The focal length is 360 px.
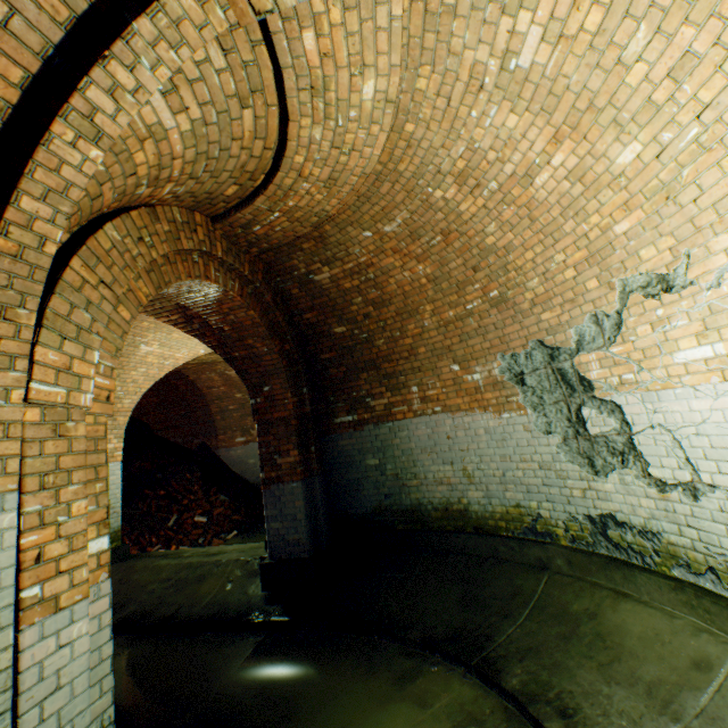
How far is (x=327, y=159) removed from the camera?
329 cm

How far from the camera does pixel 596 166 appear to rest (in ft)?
9.02

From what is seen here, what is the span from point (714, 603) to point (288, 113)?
4.85 m

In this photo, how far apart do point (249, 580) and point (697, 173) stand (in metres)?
6.82

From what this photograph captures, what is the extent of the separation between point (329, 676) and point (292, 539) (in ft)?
6.74

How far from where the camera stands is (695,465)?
9.21ft

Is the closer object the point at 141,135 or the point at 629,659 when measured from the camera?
the point at 141,135

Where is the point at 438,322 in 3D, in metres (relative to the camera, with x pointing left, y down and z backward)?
(-1.05, -0.59, -5.13)

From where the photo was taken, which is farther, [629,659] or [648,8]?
[629,659]

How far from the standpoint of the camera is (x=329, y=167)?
11.1ft

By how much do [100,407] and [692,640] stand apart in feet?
15.2

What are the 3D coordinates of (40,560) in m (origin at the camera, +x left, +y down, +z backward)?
(1.72, 1.04, -1.93)

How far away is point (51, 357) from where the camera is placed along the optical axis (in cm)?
214

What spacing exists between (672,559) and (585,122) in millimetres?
3563

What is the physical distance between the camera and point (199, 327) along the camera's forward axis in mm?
6129

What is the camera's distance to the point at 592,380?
3.64 m

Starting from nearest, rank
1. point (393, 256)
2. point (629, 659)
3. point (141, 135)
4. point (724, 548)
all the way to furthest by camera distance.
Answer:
1. point (141, 135)
2. point (724, 548)
3. point (629, 659)
4. point (393, 256)

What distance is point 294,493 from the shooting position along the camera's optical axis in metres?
5.53

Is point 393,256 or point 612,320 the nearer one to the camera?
point 612,320

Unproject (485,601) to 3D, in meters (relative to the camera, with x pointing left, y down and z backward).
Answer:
(-1.36, 2.67, -4.10)

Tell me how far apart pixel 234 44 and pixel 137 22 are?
2.19 feet

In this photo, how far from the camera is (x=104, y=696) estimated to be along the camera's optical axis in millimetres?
2270

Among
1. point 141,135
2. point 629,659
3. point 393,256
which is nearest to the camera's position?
point 141,135
